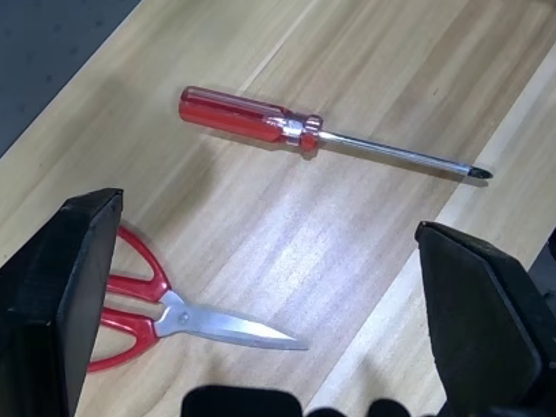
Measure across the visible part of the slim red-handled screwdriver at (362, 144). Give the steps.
Physical size ≈ 18.0 cm
Edge pixels: (180, 102), (491, 174)
Size in the image = √((491 − 180)² + (174 − 102)²) = 319 px
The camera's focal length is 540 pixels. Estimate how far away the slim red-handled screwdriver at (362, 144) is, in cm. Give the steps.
Depth = focal length × physical size / size in the image = 540 × 18.0 / 319 = 30.5 cm
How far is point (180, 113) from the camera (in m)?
0.329
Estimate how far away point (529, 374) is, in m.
0.079
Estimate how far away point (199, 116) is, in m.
0.323
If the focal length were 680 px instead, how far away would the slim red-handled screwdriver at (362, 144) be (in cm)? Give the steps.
Depth = focal length × physical size / size in the image = 680 × 18.0 / 319 = 38.4 cm
